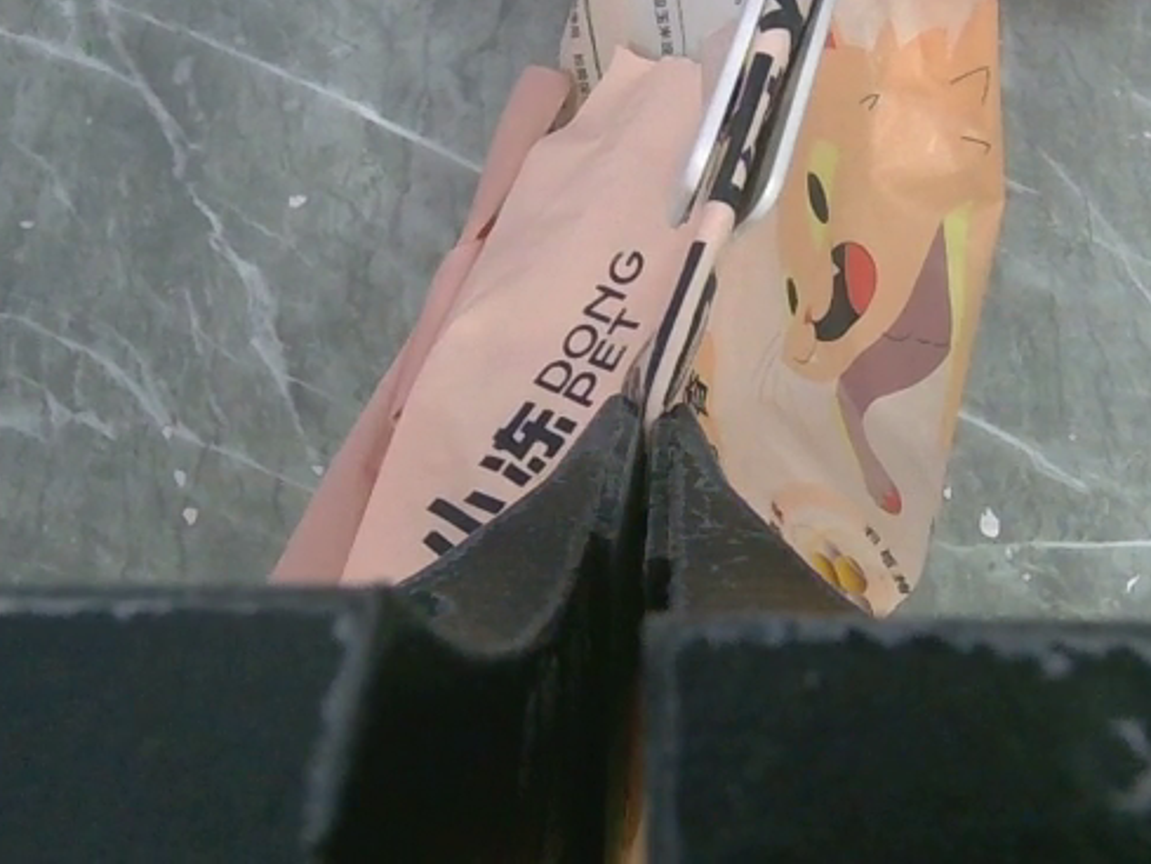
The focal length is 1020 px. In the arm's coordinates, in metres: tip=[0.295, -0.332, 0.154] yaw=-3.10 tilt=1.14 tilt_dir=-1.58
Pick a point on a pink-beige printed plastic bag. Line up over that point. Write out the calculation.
Pink-beige printed plastic bag: pixel (855, 274)
Spot straight below the gripper: (627, 493)
Offset right in the image: about 0.047 m
Offset up in the image: about 0.042 m
Image right, in the arm's axes = (cos(yaw), sin(yaw)) = (cos(-3.10), sin(-3.10)) = (-0.999, -0.042)
Image up, in the arm's axes = (-sin(yaw), cos(yaw)) = (0.042, -0.999)
Move = offset right * image right + offset up * image up = 0.047 * (-0.999, -0.042) + 0.042 * (0.042, -0.999) = (-0.045, -0.044) m
Target = tip + move = (0.295, -0.332) + (-0.045, -0.044) = (0.250, -0.376) m
Length of the move = sqrt((-0.045)^2 + (-0.044)^2) = 0.063 m
Already lined up (within 0.02 m)? 0.063 >= 0.02, so no
